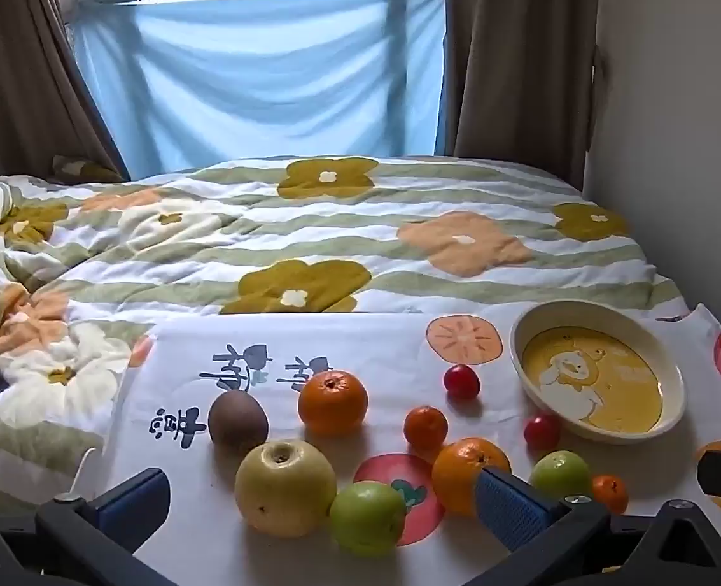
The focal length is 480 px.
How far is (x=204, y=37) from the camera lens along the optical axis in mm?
1431

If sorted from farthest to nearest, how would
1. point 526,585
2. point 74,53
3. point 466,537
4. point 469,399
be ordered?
point 74,53, point 469,399, point 466,537, point 526,585

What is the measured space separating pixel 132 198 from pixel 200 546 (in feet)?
3.74

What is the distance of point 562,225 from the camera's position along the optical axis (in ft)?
3.73

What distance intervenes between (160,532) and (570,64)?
1700 millimetres

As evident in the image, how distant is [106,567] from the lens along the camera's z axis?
6.1 cm

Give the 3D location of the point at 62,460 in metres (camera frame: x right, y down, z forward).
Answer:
(-0.443, 0.236, 0.571)

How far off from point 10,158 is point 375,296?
5.007 feet

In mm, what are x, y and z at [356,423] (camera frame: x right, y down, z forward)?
(-3, 109, 388)

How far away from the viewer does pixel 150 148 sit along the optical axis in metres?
1.62

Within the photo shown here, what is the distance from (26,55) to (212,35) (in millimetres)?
679

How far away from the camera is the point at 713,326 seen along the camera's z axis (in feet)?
1.61

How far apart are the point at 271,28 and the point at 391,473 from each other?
61.41 inches

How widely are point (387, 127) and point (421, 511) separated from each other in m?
1.57

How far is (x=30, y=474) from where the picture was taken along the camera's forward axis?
0.56m

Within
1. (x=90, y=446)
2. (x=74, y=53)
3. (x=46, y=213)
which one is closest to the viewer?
(x=90, y=446)

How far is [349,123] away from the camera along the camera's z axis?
5.475 feet

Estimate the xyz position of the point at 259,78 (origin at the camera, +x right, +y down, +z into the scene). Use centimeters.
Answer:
(-33.9, -77.2, 154.1)

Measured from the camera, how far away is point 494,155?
160.5 centimetres

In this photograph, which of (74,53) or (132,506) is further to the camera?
(74,53)

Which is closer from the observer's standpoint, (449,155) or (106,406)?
(106,406)

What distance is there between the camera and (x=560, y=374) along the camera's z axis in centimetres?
44.7

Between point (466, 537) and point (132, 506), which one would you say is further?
point (466, 537)
